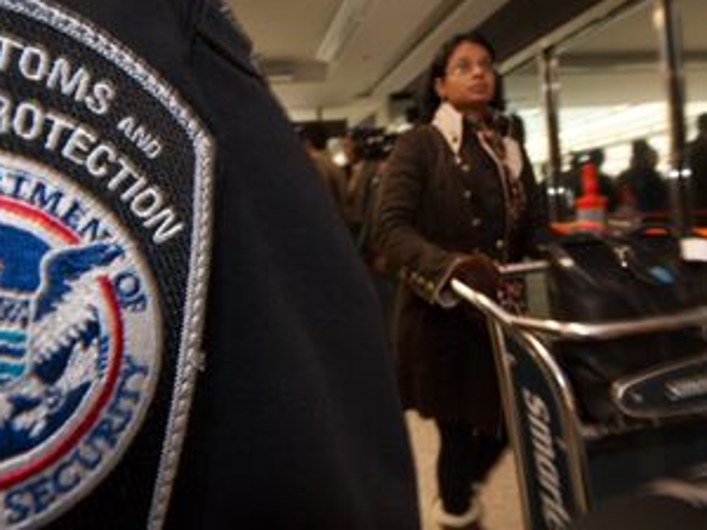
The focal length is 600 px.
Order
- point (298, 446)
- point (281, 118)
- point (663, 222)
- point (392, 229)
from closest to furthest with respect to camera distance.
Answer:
point (298, 446)
point (281, 118)
point (392, 229)
point (663, 222)

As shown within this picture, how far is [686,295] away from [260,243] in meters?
0.93

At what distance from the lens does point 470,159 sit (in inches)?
56.9

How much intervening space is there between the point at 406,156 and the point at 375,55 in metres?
6.37

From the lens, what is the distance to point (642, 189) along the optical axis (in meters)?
4.34

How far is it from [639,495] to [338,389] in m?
0.53

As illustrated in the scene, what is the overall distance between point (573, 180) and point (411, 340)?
421 centimetres

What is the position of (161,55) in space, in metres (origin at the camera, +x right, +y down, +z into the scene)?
(-0.08, -0.09, 0.26)

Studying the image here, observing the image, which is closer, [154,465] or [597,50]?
[154,465]

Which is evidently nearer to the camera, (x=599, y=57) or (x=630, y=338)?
(x=630, y=338)

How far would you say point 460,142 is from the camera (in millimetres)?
1449

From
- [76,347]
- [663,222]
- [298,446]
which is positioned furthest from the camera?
[663,222]

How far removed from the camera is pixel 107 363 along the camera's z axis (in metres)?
0.21

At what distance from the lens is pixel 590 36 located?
473cm

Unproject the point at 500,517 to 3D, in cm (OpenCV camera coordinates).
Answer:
(47, 82, 190)

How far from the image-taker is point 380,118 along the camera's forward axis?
9691 millimetres

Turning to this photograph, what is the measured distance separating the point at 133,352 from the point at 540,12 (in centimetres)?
550

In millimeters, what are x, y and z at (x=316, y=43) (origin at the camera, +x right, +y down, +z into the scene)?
(-437, -2503, 7014)

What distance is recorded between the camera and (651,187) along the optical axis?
4.24 m

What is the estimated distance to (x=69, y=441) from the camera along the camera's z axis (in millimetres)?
196

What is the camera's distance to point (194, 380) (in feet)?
0.79

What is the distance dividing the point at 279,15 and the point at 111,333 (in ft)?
20.8
